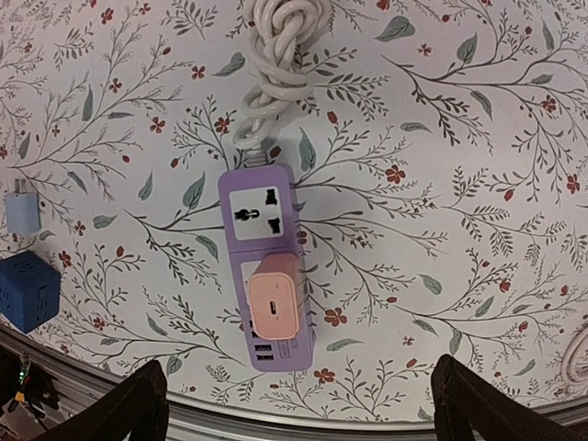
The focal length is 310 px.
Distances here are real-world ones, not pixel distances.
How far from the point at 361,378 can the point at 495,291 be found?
0.143 meters

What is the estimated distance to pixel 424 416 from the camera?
0.261 m

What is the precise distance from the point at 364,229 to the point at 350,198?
2.5 cm

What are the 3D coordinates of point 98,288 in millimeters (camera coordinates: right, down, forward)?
(-198, 70, 269)

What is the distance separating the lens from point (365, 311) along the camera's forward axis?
0.245 meters

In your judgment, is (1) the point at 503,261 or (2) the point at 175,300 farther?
(2) the point at 175,300

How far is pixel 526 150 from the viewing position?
0.685 ft

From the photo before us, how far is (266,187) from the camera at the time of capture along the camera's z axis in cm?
20.5

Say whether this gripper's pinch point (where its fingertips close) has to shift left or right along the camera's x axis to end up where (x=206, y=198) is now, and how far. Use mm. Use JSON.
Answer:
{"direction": "left", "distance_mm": 72}

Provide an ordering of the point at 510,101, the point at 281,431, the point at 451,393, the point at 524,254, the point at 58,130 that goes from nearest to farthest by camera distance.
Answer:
the point at 451,393
the point at 510,101
the point at 524,254
the point at 58,130
the point at 281,431

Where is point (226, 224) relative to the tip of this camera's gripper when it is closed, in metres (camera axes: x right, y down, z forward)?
(-0.048, -0.049, 0.118)

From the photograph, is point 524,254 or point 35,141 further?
point 35,141

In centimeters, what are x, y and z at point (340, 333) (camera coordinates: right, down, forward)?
(3.8, 9.7, 25.1)

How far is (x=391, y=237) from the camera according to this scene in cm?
23.3

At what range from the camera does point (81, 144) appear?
0.244 metres

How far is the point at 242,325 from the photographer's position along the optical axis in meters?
0.258

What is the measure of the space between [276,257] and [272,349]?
7.9 centimetres

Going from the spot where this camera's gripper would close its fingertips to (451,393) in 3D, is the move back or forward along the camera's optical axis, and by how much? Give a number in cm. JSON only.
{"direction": "back", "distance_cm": 1.7}

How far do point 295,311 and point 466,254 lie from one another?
0.152 meters

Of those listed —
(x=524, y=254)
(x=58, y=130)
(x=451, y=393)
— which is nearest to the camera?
(x=451, y=393)

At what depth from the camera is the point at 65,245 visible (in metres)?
0.265

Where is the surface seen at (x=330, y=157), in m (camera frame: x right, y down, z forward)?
(0.025, -0.045, 0.227)

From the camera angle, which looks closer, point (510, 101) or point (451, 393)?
point (451, 393)

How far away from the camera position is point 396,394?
25.8 cm

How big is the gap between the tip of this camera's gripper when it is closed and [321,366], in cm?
18.4

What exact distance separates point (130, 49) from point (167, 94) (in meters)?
0.064

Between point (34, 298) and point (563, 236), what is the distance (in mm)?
515
